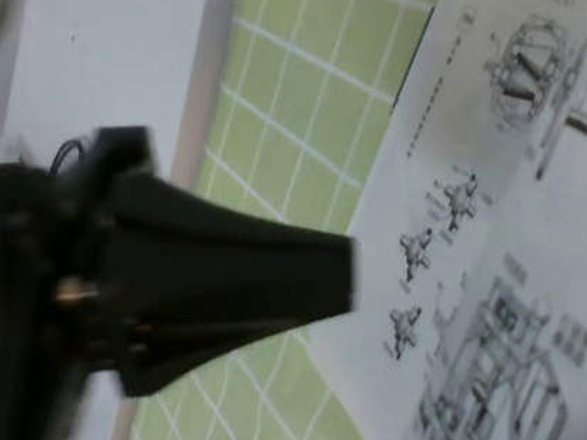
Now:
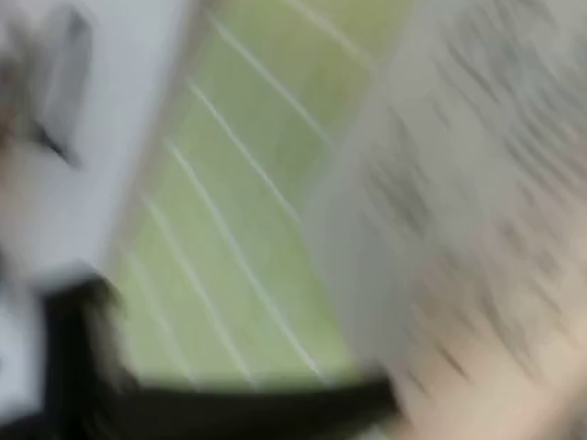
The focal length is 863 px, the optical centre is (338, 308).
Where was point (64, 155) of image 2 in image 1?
hidden
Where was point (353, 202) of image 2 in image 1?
[362, 334]
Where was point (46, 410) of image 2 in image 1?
moved
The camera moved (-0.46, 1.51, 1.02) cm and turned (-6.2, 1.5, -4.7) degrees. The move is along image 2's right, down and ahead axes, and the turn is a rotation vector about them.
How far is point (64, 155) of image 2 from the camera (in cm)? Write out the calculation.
Match in image 1: hidden, so can't triangulate
Depth by eye: about 72.8 cm
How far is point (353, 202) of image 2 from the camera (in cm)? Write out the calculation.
Match in image 1: (362, 334)
Lens distortion: small
Without the rotation = (362, 334) rotated by (6.2, -1.5, 4.7) degrees = (341, 242)
Parallax in y = 242 - 202 = 40 px
Pixels from centre = 242 - 308 = -66 px
Depth = (focal length * move down - pixels from centre * move ahead) / parallax = (863 * 1.51 - (-66) * 1.02) / 40 = (1303.13 - (-67.32)) / 40 = 1370.45 / 40 = 34.3 cm
